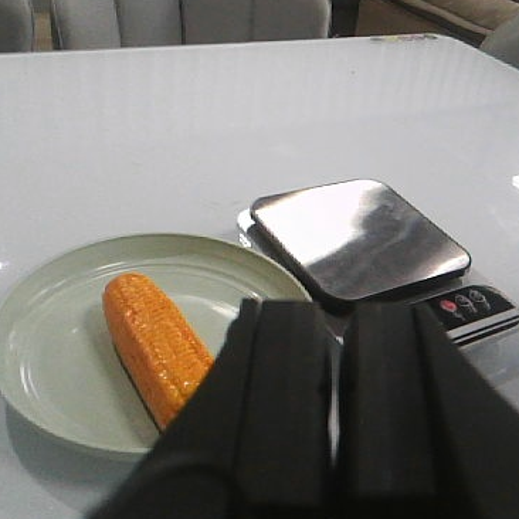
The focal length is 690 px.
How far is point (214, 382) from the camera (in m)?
0.088
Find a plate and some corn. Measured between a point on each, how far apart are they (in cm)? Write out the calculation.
Plate: pixel (57, 369), depth: about 40.9 cm
Corn: pixel (163, 355), depth: about 38.3 cm
Gap across the image: about 7.0 cm
Depth gap = 40.9 - 38.3 = 2.6 cm
Straight-line distance = sqrt(gap across the image^2 + depth gap^2) = sqrt(7.0^2 + 2.6^2) = 7.5 cm
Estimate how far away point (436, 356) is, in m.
0.093
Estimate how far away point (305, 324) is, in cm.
10.3
